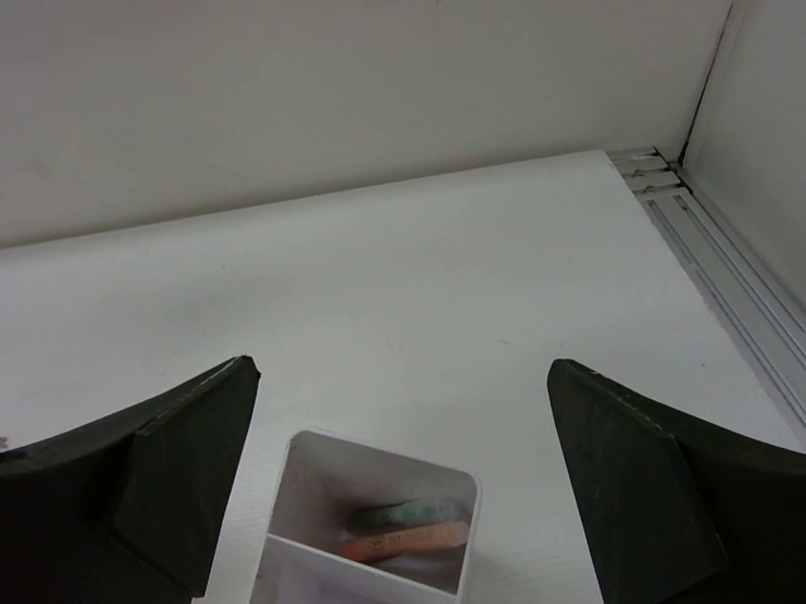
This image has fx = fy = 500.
Tell me how much farther the gripper must advance to line up with the white box at (329, 486).
Answer:
around 0.023 m
How far left/right must the TCP travel to sit in line with the white box at (329, 486)?
Answer:
0.040 m to the left
